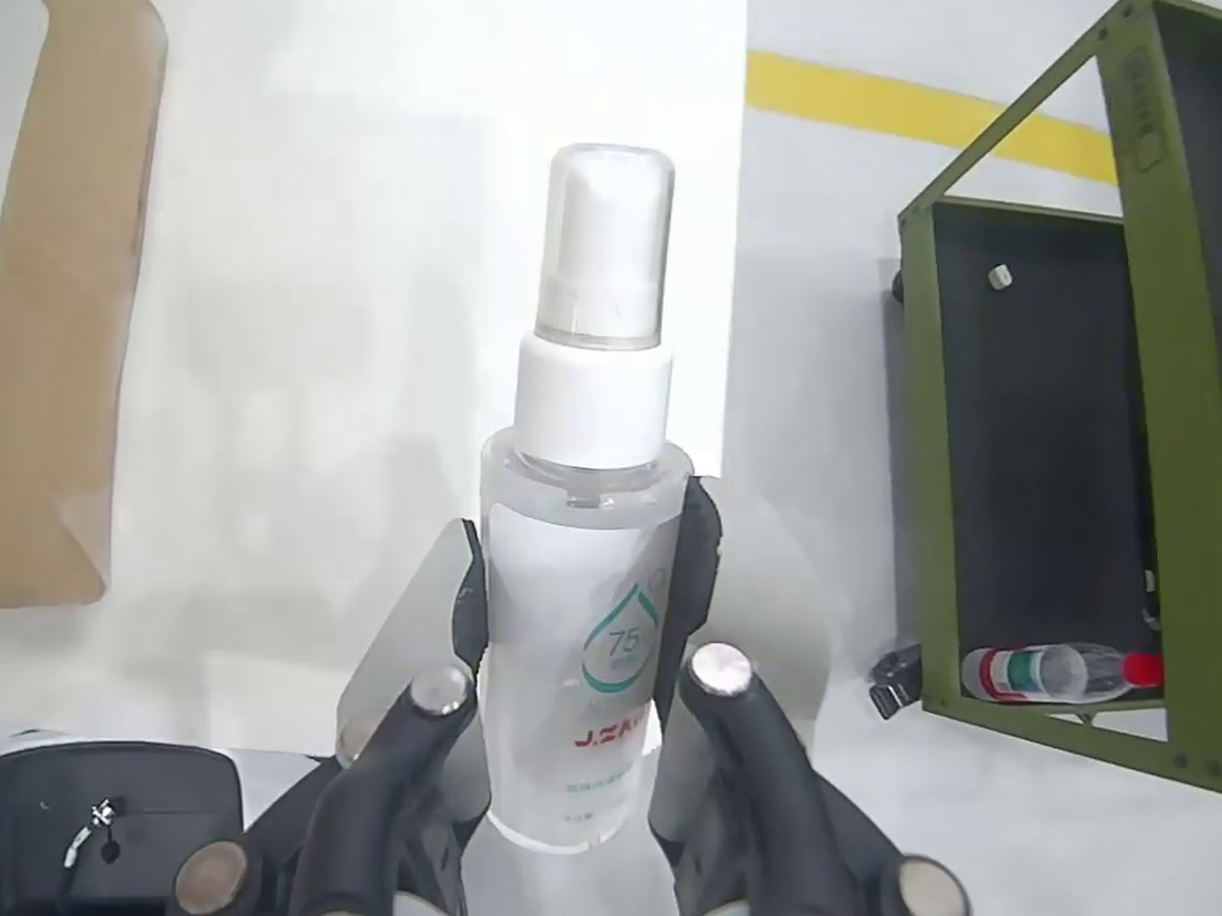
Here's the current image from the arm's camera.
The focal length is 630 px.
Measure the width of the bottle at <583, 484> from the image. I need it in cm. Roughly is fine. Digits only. 4
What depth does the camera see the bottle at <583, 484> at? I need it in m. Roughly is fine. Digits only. 0.11
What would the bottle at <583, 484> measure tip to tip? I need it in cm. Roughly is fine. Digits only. 14
